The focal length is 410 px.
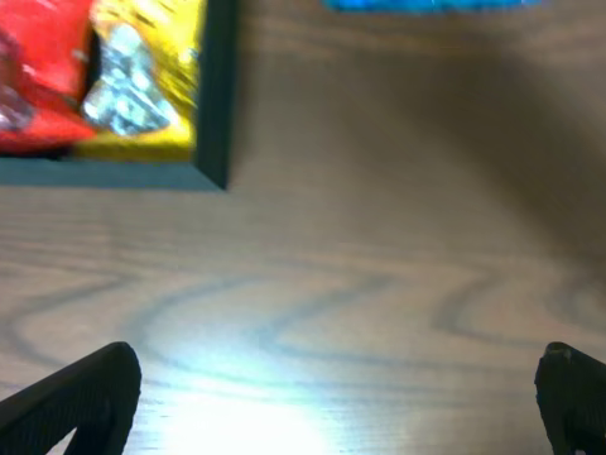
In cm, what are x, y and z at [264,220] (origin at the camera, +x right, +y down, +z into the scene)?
(-2.9, -0.5, 32.2)

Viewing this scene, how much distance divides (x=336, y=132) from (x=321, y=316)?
14.5cm

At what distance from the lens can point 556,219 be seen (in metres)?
0.312

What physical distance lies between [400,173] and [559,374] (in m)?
0.252

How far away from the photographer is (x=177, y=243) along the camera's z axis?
0.323 metres

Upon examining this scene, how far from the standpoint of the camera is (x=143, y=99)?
298mm

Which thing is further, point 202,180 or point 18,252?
point 18,252

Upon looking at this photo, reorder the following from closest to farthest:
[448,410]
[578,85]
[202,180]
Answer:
[202,180] < [448,410] < [578,85]

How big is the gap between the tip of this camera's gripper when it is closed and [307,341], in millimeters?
222

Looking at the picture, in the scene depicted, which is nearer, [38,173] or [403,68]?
[38,173]

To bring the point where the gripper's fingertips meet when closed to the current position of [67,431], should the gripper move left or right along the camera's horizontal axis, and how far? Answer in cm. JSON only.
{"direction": "left", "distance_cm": 4.9}

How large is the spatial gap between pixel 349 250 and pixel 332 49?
16.6 centimetres

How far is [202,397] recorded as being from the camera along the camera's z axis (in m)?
0.310

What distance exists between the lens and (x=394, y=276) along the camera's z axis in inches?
12.33

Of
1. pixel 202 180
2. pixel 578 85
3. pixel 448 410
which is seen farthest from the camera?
pixel 578 85

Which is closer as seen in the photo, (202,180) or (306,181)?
(202,180)

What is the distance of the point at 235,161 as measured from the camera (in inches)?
12.92

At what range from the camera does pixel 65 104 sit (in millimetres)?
302

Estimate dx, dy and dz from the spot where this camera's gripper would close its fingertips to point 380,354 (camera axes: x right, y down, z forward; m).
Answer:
(0.052, 0.062, 0.213)

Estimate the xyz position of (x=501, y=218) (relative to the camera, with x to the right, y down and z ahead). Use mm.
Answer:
(159, -8, 314)

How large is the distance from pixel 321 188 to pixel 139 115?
14.1 centimetres

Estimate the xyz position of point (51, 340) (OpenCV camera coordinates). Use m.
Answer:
(-0.187, 0.084, 0.319)

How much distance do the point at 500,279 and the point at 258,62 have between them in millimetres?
261

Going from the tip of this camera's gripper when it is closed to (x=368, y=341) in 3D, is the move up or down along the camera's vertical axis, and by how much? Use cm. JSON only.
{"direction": "down", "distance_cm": 5.2}

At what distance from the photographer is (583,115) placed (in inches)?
12.61

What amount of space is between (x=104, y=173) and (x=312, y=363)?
0.642 feet

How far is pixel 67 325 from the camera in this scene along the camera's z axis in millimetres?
320
